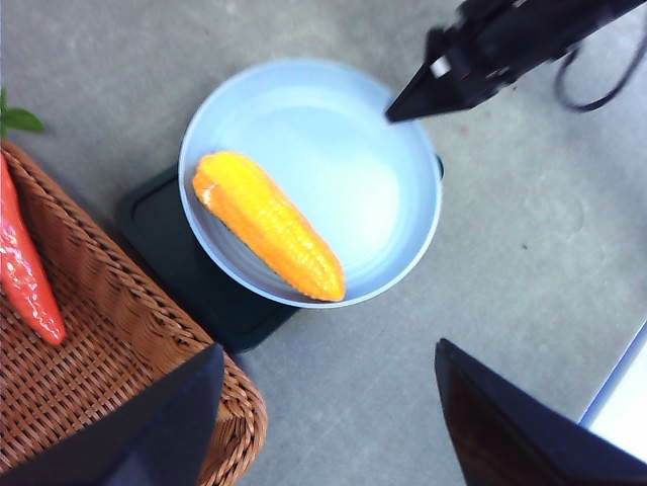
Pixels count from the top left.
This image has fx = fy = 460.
(1) What's the extra depth of pixel column 13, row 73 beyond pixel column 111, row 357?
A: 7.7 centimetres B: 2.4 centimetres C: 4.3 centimetres D: 13.8 centimetres
Solution: A
(2) What's the extra depth of pixel column 147, row 149 beyond the corn at column 267, row 225?
A: 2.3 centimetres B: 8.1 centimetres C: 4.3 centimetres
Solution: B
(3) What's the extra depth of pixel column 136, row 116 beyond pixel column 298, row 291?
A: 32.5 centimetres B: 7.0 centimetres C: 70.1 centimetres D: 15.1 centimetres
Solution: B
